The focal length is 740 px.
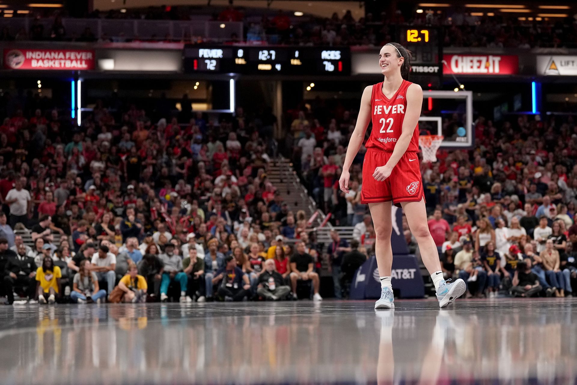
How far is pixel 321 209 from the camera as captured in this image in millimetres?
19344

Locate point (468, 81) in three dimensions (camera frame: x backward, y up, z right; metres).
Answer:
(-27.28, 4.09, 6.60)

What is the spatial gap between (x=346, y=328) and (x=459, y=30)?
904 inches

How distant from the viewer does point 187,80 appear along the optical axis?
27531mm

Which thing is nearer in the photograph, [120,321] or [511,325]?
[511,325]

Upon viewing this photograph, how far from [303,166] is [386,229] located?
15.8 meters

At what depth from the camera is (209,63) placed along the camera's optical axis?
2261 cm

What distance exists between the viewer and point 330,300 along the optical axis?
13070 millimetres

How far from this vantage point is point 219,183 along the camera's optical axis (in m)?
18.7

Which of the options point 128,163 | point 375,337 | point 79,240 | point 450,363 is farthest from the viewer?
point 128,163

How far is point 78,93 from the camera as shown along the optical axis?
26266mm

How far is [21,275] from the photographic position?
1379 centimetres

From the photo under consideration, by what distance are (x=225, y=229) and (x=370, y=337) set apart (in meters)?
13.0

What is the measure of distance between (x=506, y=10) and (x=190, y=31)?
13.2 meters

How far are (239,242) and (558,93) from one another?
18588 millimetres

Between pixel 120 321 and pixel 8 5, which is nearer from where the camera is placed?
pixel 120 321

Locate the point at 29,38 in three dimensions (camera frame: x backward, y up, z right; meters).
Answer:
(-23.08, 4.80, -8.04)

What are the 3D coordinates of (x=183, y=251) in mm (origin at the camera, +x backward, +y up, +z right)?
(-14695, -1163, -2079)

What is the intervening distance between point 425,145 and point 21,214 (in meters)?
9.42

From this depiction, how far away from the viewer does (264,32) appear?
2369cm

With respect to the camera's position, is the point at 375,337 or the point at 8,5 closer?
the point at 375,337

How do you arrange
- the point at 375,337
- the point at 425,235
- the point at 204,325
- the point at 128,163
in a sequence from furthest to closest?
the point at 128,163 > the point at 425,235 > the point at 204,325 > the point at 375,337

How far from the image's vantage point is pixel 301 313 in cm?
493
